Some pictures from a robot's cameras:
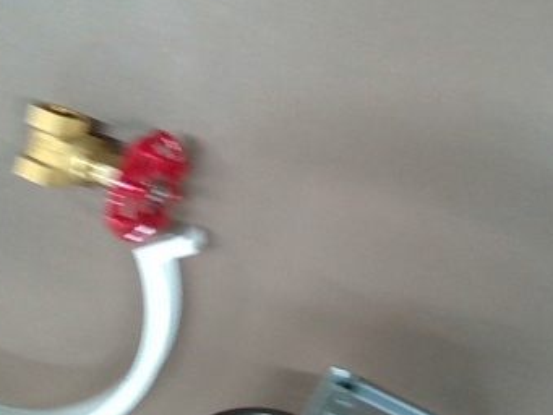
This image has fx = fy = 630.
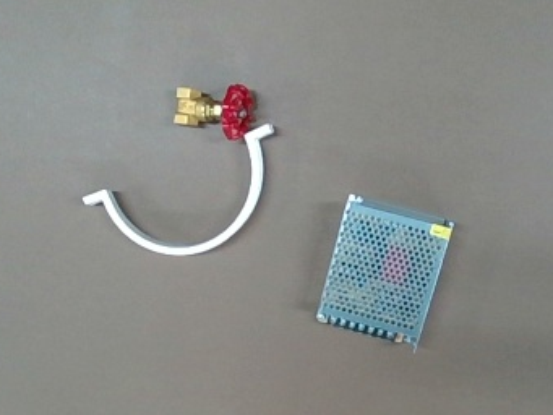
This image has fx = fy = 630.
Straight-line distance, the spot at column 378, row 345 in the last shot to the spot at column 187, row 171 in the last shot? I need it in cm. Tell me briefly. I get 26.1 cm.
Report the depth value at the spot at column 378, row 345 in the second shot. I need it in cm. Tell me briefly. Approximately 62.6 cm.
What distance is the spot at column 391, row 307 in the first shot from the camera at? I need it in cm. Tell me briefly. Around 31.6 cm.
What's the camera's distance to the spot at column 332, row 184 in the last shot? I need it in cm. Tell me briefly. That's 62.1 cm.
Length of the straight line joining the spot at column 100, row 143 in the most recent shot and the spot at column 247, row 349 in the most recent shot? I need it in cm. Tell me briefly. Approximately 25.6 cm.
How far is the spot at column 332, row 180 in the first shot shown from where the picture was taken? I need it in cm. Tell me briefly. About 30.5 cm.
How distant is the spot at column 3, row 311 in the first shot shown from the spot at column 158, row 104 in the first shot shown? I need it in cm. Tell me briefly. About 13.9 cm.
